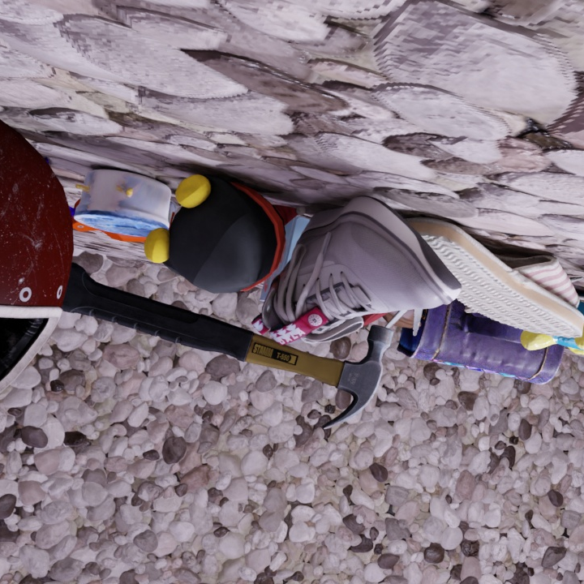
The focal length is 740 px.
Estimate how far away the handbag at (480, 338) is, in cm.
106.1
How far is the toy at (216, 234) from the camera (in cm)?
65.2
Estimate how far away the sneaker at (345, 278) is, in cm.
62.3
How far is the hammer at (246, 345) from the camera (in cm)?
75.1
